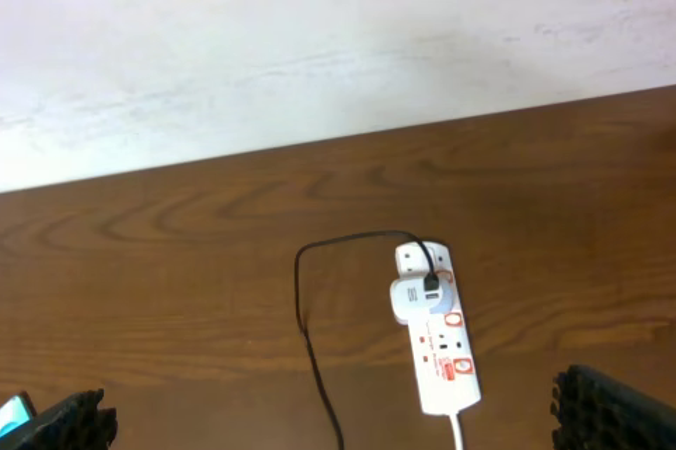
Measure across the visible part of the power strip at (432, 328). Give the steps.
Real size ≈ 20.6 cm
Edges: (412, 243), (453, 414)
Size in the image = sqrt((453 - 412)^2 + (414 - 243)^2) = 176 px
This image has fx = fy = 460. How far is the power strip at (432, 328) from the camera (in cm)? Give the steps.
Distance from the camera = focal length * real size / size in the image = 460 * 20.6 / 176 = 53.8 cm
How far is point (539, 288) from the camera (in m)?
0.551
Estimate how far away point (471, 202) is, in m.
0.618
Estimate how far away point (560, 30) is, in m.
0.547
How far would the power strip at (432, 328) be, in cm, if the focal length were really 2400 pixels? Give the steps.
Distance from the camera = focal length * real size / size in the image = 2400 * 20.6 / 176 = 280.9 cm
